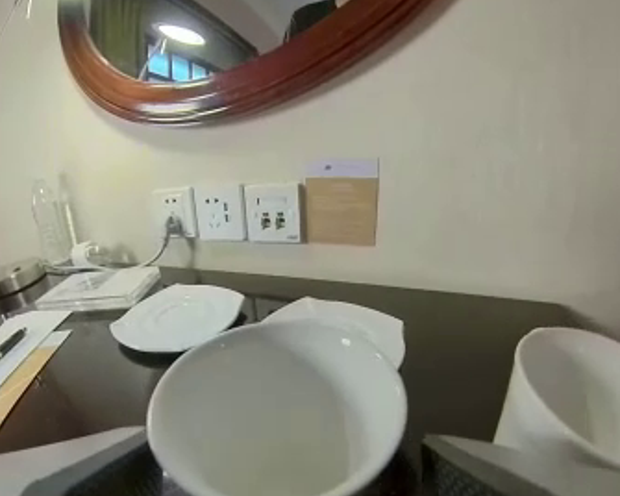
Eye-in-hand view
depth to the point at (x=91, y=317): 30.6 cm
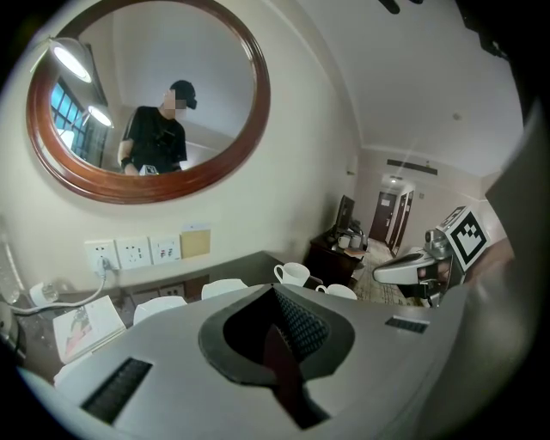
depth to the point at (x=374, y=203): 319.7 cm
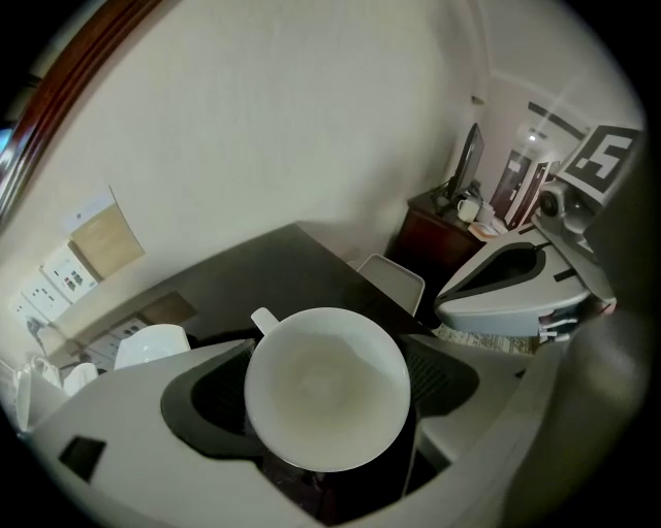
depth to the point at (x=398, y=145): 44.3 cm
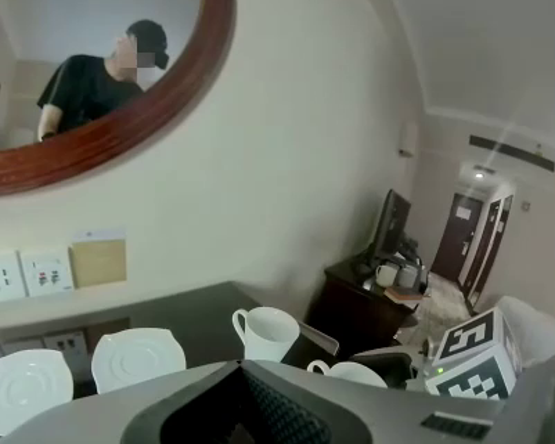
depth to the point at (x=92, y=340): 23.1 cm
